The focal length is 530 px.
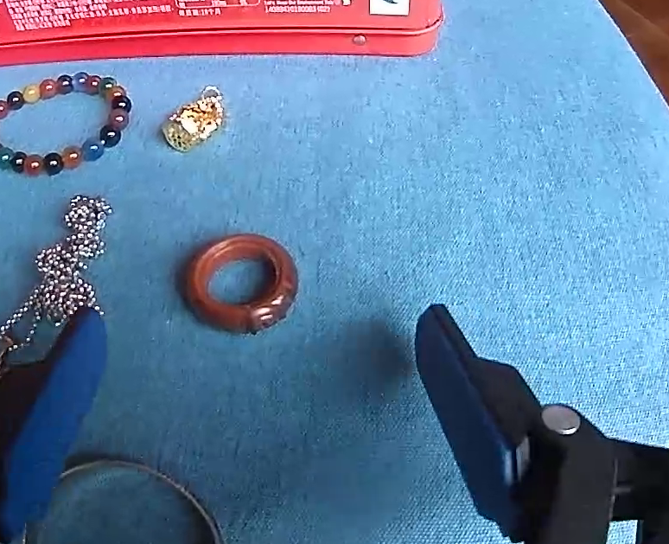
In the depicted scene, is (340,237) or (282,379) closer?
(282,379)

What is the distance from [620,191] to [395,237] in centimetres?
8.2

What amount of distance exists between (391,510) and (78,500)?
0.07m

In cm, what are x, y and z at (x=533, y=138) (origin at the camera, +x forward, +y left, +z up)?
(17.4, -7.1, 4.4)

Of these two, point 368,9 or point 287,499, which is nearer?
point 287,499

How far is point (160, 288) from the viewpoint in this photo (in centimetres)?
14.3

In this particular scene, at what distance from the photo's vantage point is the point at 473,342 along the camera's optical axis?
13.5 cm

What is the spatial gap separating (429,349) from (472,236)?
0.05 m

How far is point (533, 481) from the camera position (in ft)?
0.24

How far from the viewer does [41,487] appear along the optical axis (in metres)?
0.07

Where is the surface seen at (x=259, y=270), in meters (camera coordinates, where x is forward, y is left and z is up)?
(0.146, 0.020, 0.000)

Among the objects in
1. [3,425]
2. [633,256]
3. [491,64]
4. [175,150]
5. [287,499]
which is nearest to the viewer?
[3,425]

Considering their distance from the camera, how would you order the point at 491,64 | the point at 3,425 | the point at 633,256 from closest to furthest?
the point at 3,425, the point at 633,256, the point at 491,64

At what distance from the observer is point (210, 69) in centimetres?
19.6

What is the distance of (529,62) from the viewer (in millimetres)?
198

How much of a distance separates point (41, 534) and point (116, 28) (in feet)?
0.62

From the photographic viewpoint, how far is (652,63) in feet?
3.33

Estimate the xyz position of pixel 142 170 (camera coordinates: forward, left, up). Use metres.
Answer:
(0.167, 0.064, 0.033)

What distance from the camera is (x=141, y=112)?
0.18m

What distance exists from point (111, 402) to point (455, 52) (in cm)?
18.0

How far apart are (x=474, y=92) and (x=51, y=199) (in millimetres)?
158

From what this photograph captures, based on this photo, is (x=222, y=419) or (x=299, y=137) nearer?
(x=222, y=419)

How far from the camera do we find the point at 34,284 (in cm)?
14.2
